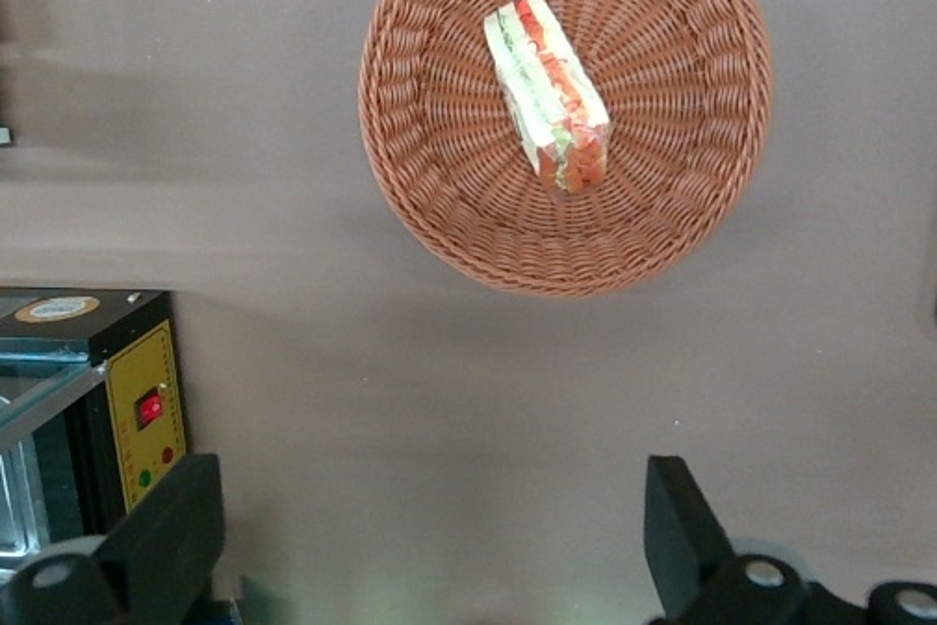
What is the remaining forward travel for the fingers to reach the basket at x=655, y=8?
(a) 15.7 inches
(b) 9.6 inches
a
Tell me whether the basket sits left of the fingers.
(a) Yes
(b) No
b
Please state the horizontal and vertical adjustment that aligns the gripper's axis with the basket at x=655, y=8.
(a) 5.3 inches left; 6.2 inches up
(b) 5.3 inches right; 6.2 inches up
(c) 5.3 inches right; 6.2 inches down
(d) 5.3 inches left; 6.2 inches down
b
